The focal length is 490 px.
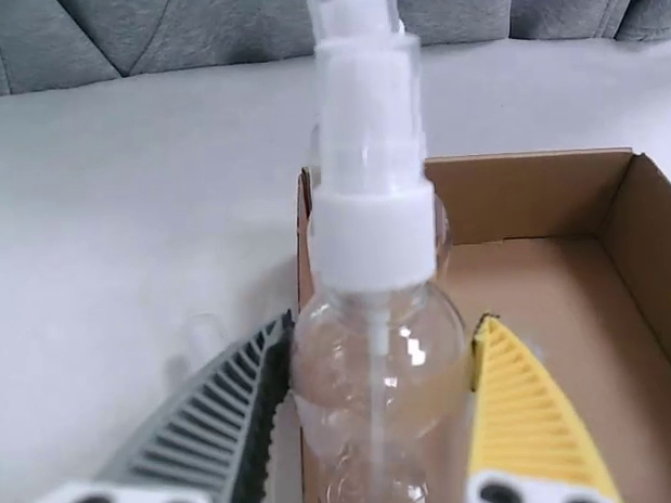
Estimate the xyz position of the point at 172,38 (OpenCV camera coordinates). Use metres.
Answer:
(-0.137, -0.179, 0.416)

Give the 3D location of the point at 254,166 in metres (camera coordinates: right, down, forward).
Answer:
(-0.062, -0.065, 0.376)

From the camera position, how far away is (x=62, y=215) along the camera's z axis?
33.7cm

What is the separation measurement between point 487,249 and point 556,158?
65 millimetres

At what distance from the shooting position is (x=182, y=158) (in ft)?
1.273

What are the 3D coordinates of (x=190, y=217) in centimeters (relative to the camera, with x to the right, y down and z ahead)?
(-9.7, -2.3, 33.0)

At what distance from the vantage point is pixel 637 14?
45.7cm

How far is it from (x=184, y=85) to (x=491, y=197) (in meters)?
0.332

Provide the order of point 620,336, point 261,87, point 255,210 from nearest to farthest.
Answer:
1. point 620,336
2. point 255,210
3. point 261,87

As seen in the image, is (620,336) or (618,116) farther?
(618,116)

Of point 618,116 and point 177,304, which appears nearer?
point 177,304

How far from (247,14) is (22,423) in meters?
0.332

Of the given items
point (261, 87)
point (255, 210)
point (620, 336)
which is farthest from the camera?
point (261, 87)

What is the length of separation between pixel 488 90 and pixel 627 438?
1.085 ft

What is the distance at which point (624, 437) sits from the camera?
0.204 metres

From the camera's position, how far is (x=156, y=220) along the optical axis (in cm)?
32.9

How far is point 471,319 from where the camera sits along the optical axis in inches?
10.06

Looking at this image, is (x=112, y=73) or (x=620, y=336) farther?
(x=112, y=73)

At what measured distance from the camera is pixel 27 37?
388mm

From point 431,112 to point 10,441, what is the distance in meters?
0.368

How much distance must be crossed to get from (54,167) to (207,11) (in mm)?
171

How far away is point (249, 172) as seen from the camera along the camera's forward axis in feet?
1.212

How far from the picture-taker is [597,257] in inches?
11.10
